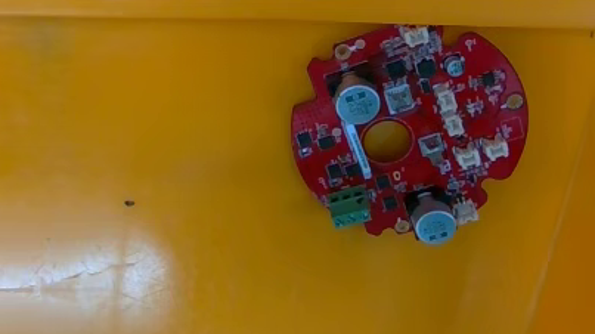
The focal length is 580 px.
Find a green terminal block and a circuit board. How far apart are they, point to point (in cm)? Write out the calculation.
Green terminal block: at (347, 206), depth ~ 23.4 cm
Circuit board: at (458, 117), depth ~ 22.1 cm
Difference in the image plane ~ 5.4 cm
Depth difference = 23.4 - 22.1 = 1.3 cm
Distance = sqrt(difference in the image plane**2 + depth difference**2) = sqrt(5.4**2 + 1.3**2) = 5.6 cm
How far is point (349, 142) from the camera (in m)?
0.23
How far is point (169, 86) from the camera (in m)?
0.22
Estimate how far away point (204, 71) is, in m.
0.22
